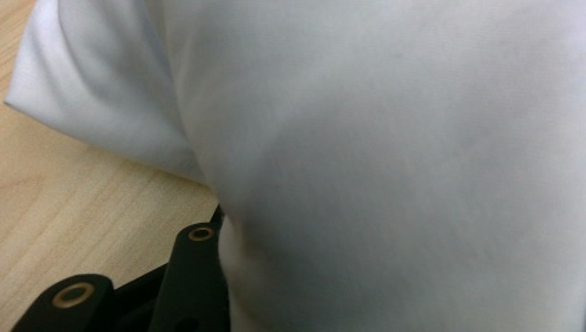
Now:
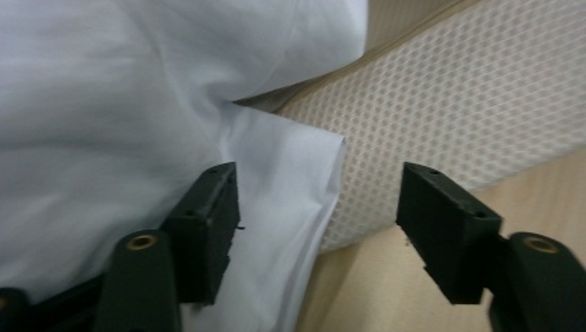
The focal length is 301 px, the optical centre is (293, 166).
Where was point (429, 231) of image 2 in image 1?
on the gripper
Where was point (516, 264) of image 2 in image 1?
on the gripper
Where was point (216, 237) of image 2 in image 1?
on the gripper
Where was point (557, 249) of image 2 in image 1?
on the gripper
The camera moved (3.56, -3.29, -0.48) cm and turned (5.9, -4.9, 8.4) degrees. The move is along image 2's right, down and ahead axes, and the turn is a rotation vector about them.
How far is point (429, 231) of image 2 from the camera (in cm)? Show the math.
Match in image 1: it moves with the camera, so can't triangulate
Estimated depth ≈ 8.1 cm
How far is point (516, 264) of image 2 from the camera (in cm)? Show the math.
Match in image 1: it moves with the camera, so can't triangulate
Estimated depth ≈ 5.9 cm
